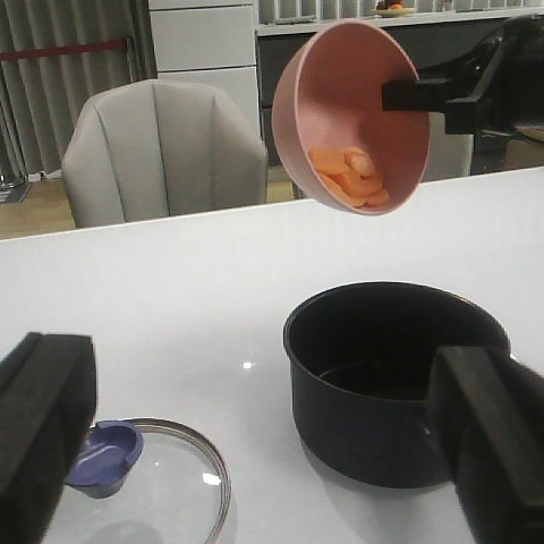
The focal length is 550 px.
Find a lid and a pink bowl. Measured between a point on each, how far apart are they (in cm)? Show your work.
Lid: pixel (172, 499), depth ≈ 41.3 cm
Pink bowl: pixel (326, 104), depth ≈ 42.2 cm
Difference across the image ≈ 31.5 cm
Depth difference = 42.2 - 41.3 = 0.9 cm
Straight-line distance = √(difference across the image² + depth difference²) = √(31.5² + 0.9²) = 31.5 cm
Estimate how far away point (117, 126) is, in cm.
136.4
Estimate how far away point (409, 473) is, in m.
0.39
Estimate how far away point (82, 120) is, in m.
1.34
